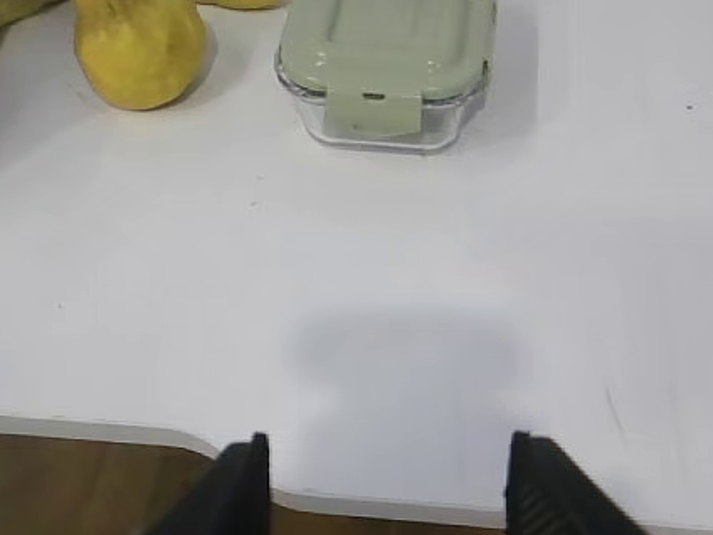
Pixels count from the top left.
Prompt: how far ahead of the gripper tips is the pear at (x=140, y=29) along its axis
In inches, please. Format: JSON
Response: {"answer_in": 13.7}

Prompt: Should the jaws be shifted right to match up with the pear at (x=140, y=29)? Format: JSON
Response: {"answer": false}

